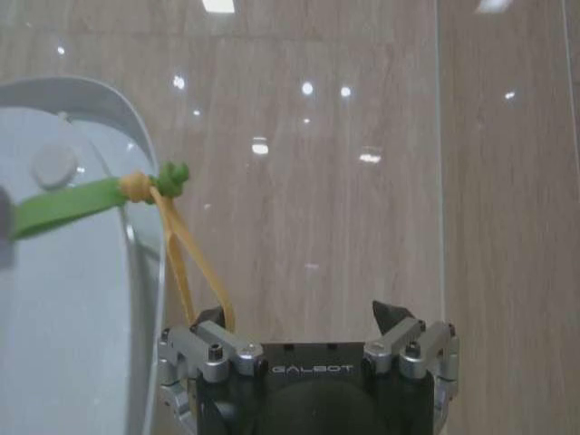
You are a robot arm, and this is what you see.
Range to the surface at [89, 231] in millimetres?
About 197 mm.

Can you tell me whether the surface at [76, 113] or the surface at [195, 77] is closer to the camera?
The surface at [76, 113].

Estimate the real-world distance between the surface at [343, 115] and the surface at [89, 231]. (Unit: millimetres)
About 594 mm.

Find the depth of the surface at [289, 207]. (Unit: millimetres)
About 658 mm.

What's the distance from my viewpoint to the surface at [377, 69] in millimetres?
About 712 mm.

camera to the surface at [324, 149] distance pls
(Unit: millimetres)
About 681 mm.

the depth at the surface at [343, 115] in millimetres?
About 695 mm.

